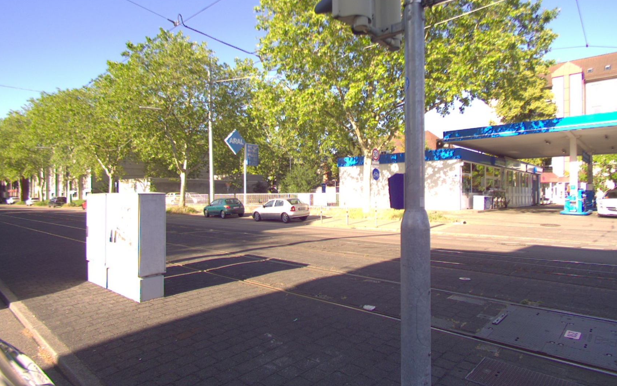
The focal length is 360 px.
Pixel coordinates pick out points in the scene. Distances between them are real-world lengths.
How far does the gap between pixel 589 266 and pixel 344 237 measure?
274 inches

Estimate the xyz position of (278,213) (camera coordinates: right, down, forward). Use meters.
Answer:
(-1.77, 1.18, 21.54)

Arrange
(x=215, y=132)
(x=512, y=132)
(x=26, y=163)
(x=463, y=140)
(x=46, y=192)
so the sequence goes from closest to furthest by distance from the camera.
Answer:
(x=512, y=132), (x=463, y=140), (x=215, y=132), (x=26, y=163), (x=46, y=192)

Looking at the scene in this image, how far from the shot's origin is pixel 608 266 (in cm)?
660

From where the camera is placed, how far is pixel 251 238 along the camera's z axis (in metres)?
11.8

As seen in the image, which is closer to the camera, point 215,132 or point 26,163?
point 215,132

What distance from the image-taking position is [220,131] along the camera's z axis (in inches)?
1284

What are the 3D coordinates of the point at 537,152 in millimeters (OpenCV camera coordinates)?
(18628, -3183, 29006)

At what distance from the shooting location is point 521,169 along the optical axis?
33.7 meters

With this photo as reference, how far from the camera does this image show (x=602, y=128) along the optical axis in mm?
18547

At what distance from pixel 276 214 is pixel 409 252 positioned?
14.0 m

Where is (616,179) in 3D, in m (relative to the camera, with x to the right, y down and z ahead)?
(34.09, -1.46, 39.40)

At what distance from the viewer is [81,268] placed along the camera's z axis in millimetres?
7186

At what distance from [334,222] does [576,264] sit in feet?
46.8

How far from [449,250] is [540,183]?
39335mm

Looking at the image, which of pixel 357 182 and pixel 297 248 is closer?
pixel 297 248

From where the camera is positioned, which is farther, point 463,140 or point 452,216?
point 463,140

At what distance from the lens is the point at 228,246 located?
9.83 m

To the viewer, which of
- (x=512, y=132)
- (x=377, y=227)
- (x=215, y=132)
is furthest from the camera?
(x=215, y=132)

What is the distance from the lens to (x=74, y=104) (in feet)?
140

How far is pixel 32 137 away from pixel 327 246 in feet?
201

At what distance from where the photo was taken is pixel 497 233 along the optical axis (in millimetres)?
14031

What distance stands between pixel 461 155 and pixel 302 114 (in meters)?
10.4
